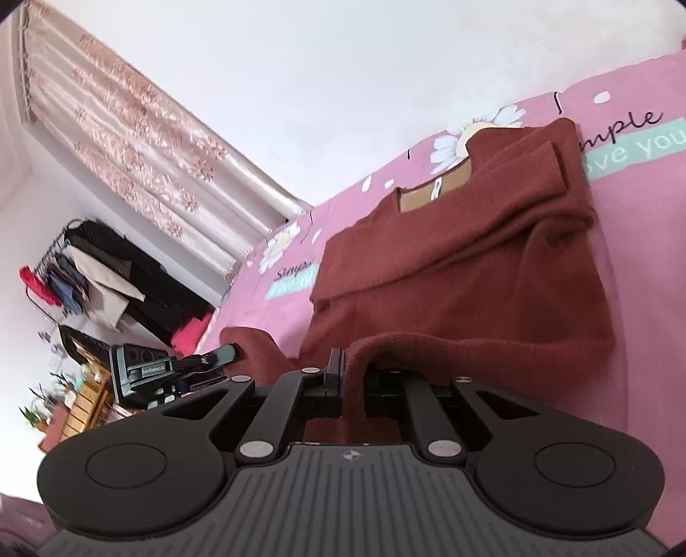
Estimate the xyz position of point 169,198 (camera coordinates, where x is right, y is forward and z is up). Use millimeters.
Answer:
(-710, 1068, 324)

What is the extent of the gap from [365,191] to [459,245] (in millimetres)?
363

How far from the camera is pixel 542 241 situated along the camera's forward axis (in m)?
0.216

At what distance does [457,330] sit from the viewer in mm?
255

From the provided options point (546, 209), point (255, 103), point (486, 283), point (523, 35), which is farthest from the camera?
point (255, 103)

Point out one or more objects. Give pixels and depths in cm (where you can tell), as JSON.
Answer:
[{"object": "sweater", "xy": [471, 274], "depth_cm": 27.9}, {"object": "clothes rack", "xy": [86, 274], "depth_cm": 133.1}, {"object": "pink sheet", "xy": [634, 239]}]

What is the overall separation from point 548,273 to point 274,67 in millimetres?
567

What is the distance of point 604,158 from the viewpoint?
8.62 inches

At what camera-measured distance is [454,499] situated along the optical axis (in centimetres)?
4.4

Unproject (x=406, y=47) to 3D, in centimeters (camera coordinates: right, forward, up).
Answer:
(8.4, 39.9, 36.7)

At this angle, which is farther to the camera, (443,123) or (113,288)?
(113,288)

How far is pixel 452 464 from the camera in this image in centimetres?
5.4

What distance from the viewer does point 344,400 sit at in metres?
0.096

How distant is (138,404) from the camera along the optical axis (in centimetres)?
32.2

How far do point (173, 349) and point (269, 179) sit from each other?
1646 millimetres

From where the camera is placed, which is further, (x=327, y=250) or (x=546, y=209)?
(x=327, y=250)

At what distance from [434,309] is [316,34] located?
0.477 metres

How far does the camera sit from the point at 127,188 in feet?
3.569
